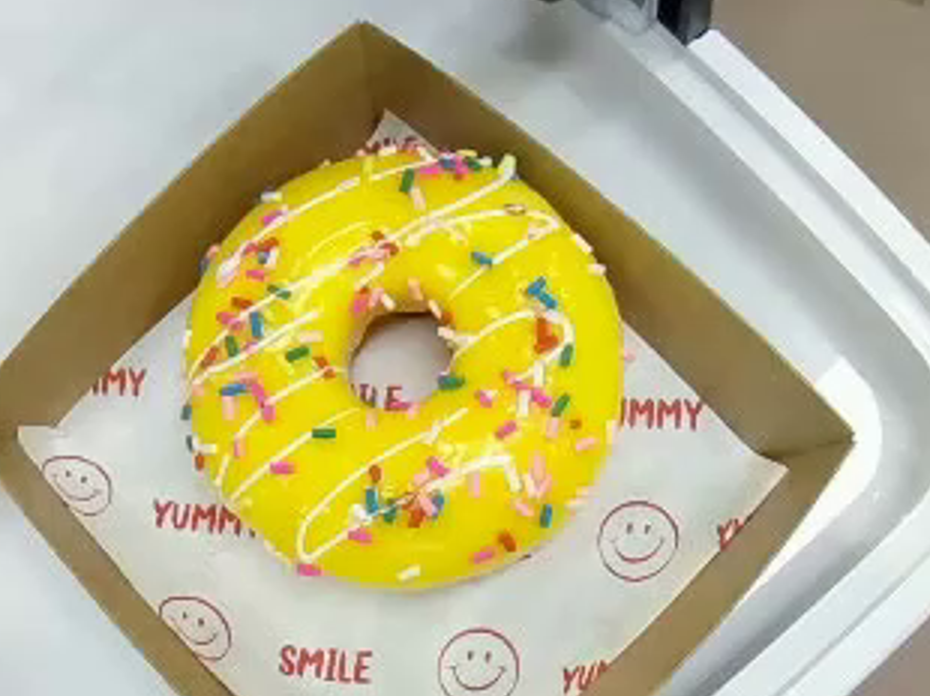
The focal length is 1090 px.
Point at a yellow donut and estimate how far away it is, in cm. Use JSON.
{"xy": [433, 493], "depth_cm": 20.7}
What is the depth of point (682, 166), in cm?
23.4
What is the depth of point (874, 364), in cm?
21.8
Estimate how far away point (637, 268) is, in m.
0.220
